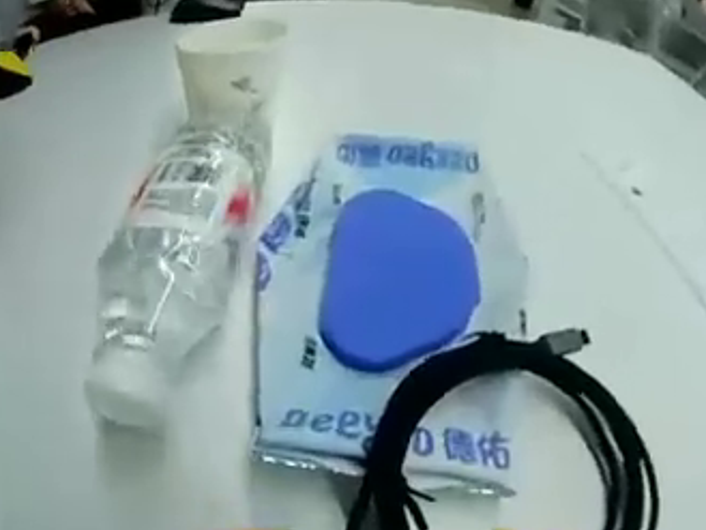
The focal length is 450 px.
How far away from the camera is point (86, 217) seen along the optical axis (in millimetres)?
254

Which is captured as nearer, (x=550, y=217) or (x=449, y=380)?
(x=449, y=380)

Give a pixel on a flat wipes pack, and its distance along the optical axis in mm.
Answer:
(387, 301), 206 mm

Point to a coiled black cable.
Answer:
(518,473)

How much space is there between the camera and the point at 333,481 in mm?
162

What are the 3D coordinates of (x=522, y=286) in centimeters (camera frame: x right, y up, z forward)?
(8.5, -0.9, 21.8)

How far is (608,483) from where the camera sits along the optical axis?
0.166 m

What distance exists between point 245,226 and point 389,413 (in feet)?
0.357

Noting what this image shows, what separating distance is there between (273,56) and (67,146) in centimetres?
19.6

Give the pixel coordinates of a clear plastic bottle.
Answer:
[168, 245]

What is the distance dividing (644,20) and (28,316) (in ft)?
6.490

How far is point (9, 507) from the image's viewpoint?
0.133 m

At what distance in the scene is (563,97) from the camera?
0.463m

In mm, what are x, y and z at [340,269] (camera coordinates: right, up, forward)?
(-6, -2, 218)

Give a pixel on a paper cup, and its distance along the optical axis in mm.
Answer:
(230, 56), 235 mm

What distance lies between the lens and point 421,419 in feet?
0.541

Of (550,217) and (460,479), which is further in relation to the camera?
(550,217)

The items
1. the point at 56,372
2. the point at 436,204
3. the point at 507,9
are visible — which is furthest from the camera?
the point at 507,9

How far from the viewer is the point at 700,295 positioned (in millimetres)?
264

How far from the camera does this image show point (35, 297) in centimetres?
20.9
